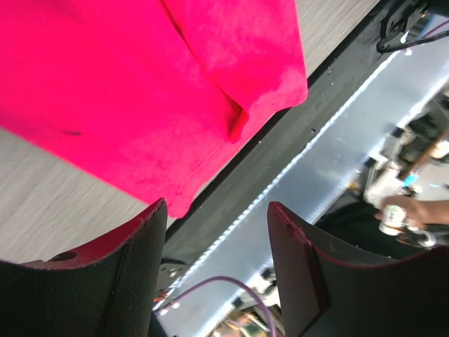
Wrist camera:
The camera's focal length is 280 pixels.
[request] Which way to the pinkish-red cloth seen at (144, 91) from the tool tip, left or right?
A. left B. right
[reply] A
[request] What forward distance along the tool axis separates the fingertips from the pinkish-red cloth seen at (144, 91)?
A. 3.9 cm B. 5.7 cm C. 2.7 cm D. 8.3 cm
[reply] D
